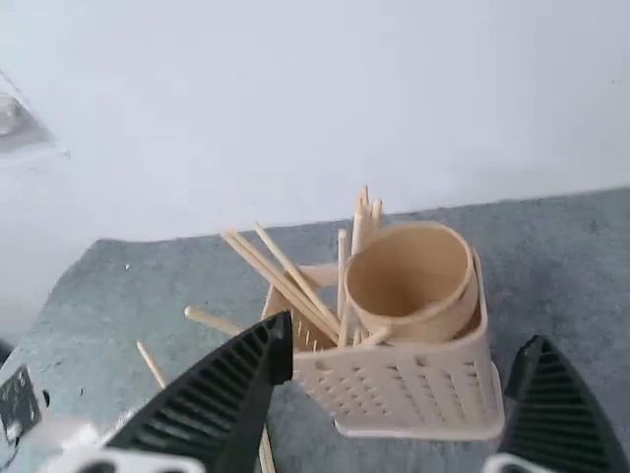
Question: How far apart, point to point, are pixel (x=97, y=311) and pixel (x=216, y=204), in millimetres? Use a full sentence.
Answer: The direct distance between pixel (x=97, y=311) and pixel (x=216, y=204) works out to 224 mm.

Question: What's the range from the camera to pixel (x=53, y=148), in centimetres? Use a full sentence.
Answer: From the viewpoint of this photo, pixel (x=53, y=148) is 61.2 cm away.

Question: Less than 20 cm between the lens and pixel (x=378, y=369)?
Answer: no

